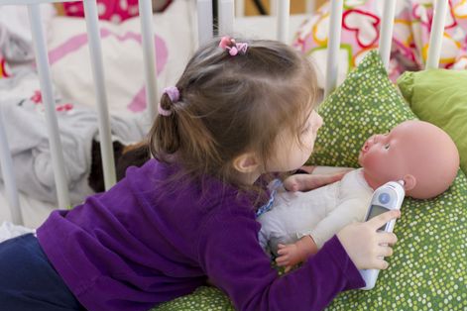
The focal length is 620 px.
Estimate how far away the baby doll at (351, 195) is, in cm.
97.9
